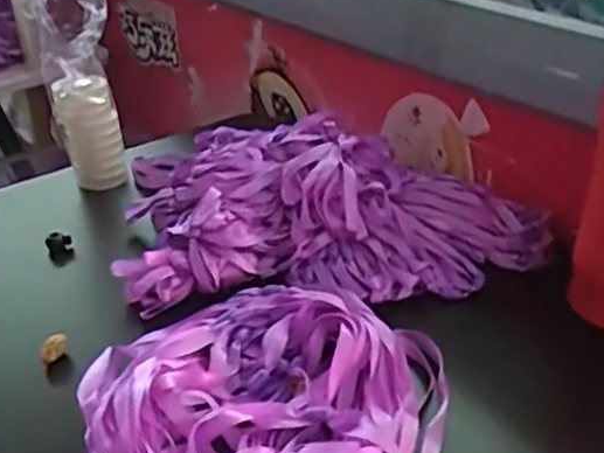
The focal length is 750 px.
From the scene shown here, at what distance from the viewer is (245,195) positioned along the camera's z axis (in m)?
0.62

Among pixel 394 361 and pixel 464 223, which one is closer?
pixel 394 361

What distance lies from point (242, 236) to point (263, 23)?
41.4cm

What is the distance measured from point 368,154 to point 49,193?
326 millimetres

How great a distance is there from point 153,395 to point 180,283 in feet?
0.49

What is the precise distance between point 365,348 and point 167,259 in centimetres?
18.2

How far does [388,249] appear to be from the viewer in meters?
0.58

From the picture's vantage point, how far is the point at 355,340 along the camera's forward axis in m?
0.46

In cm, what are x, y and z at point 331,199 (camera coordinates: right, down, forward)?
(2.4, -2.2, 60.0)

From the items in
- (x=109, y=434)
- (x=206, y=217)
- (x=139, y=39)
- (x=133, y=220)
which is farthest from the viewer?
(x=139, y=39)

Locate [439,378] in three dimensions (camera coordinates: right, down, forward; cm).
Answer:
(8.8, 9.7, 47.2)

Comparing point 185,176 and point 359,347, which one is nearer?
point 359,347

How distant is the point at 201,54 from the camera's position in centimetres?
109.9

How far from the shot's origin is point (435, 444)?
43.3 cm

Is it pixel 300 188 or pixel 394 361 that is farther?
pixel 300 188

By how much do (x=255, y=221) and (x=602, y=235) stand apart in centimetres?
26.7

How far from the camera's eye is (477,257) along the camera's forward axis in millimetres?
603

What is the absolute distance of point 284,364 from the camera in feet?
1.56

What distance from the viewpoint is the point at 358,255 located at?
1.896ft

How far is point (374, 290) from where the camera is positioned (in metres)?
0.55

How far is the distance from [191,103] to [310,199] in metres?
0.59

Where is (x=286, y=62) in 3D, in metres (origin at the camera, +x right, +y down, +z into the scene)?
(-0.018, -0.196, 0.894)

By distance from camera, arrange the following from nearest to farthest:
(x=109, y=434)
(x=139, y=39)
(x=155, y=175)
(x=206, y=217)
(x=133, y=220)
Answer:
(x=109, y=434), (x=206, y=217), (x=133, y=220), (x=155, y=175), (x=139, y=39)
